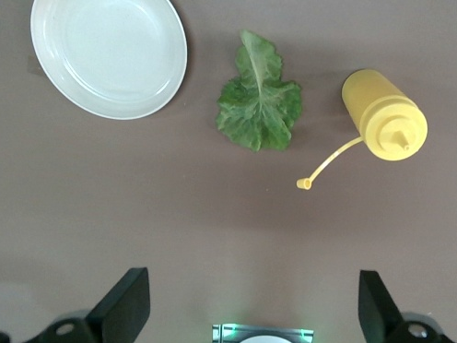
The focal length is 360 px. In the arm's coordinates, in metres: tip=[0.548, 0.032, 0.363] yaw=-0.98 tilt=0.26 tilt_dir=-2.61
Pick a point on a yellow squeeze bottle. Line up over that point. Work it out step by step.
Yellow squeeze bottle: pixel (391, 124)
Going straight down, the gripper lands at: (274, 97)
Offset right in the picture ≈ 0.115 m
Offset up in the picture ≈ 0.012 m (measured parallel to the ground, though from here the point appears below the landing spot)
Picture right, in the arm's axes = (cos(yaw), sin(yaw)) = (cos(-0.98), sin(-0.98)) = (0.557, -0.830)
Picture up, in the arm's axes = (-sin(yaw), cos(yaw)) = (0.830, 0.557)
Move = offset right × picture right + offset up × picture up = 0.115 × (0.557, -0.830) + 0.012 × (0.830, 0.557) = (0.074, -0.089) m
New position = tip + move = (0.548, 0.032) + (0.074, -0.089) = (0.622, -0.057) m
Length of the move = √(0.074² + (-0.089)²) = 0.116 m
Lined up to begin with (within 0.02 m)? 0.116 ≥ 0.02, so no
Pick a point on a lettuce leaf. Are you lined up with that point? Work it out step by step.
Lettuce leaf: pixel (259, 105)
Going straight down, the gripper lands at: (274, 97)
Offset right in the picture ≈ -0.021 m
Offset up in the picture ≈ -0.010 m
Picture right, in the arm's axes = (cos(yaw), sin(yaw)) = (cos(-0.98), sin(-0.98)) = (0.557, -0.830)
Picture up, in the arm's axes = (-sin(yaw), cos(yaw)) = (0.830, 0.557)
Move = offset right × picture right + offset up × picture up = -0.021 × (0.557, -0.830) + (-0.010) × (0.830, 0.557) = (-0.020, 0.012) m
New position = tip + move = (0.548, 0.032) + (-0.020, 0.012) = (0.528, 0.044) m
Length of the move = √((-0.020)² + 0.012²) = 0.023 m
Lined up (within 0.02 m)? 0.023 ≥ 0.02, so no
